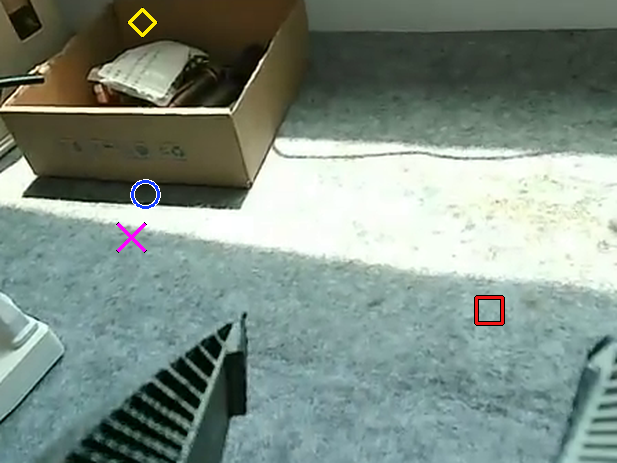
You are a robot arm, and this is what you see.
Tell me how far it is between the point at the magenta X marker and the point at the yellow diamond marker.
19.5 cm

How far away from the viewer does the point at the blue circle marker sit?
35.4 cm

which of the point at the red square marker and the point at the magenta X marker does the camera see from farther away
the point at the magenta X marker

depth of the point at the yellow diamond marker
44.6 cm

